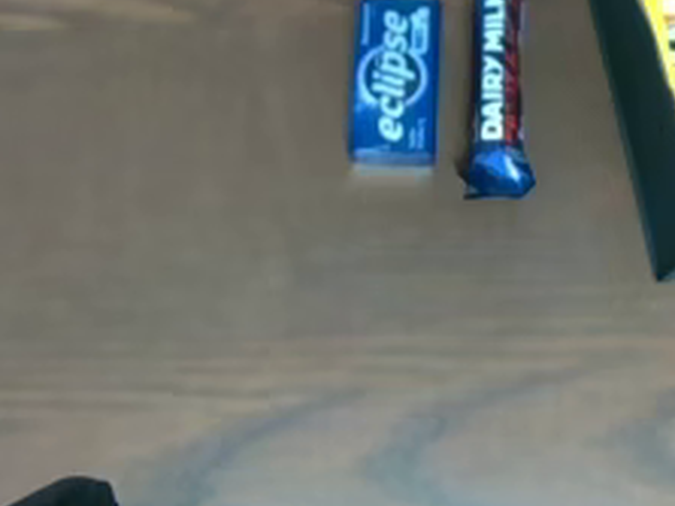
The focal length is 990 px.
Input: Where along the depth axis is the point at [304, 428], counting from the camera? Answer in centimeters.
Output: 45.1 centimeters
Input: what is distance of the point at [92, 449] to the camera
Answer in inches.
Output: 18.1 inches
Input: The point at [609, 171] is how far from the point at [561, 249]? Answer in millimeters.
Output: 46 millimeters
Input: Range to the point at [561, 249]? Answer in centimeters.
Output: 45.3 centimeters
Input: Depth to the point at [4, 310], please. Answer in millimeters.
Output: 474 millimeters
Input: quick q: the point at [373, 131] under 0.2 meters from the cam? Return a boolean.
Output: False
